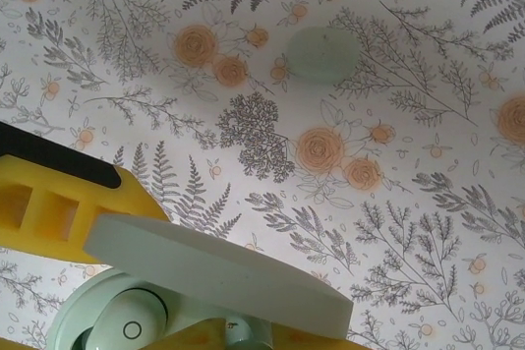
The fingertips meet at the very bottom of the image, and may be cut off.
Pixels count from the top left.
For a student exercise: find the displacement, in the gripper frame, from the fingertips to the earbud at (133, 320). Roughly is fine.
Answer:
Left by 1 inch, then up by 0 inches, then back by 0 inches.
Is 3 inches more than the distance from the fingertips to the case lid at (206, 268)? Write 1 for yes and 0 for no.
Answer:
1
